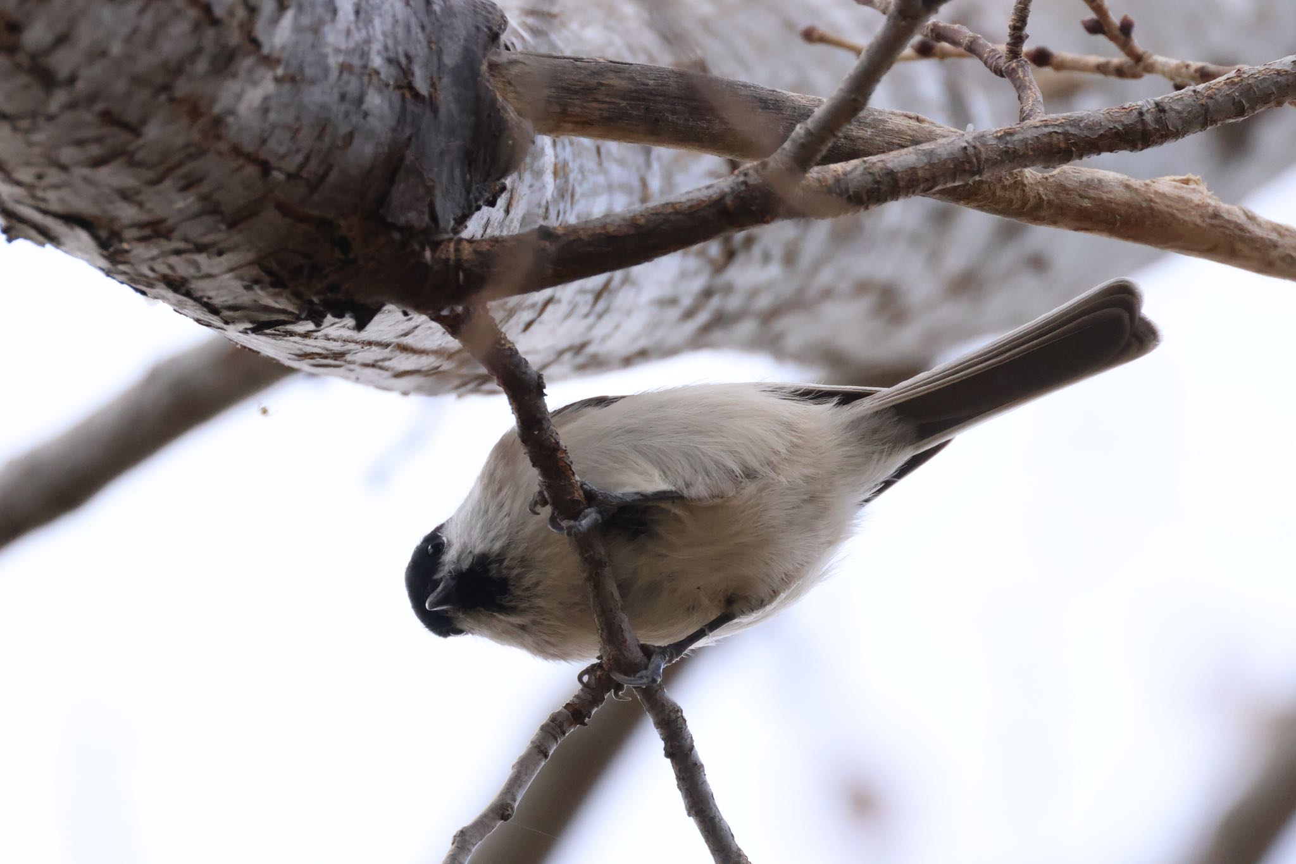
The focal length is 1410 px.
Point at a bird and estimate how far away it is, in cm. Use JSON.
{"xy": [727, 491], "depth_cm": 20.2}
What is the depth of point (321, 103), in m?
0.134
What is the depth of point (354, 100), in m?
0.137
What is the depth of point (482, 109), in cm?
15.0
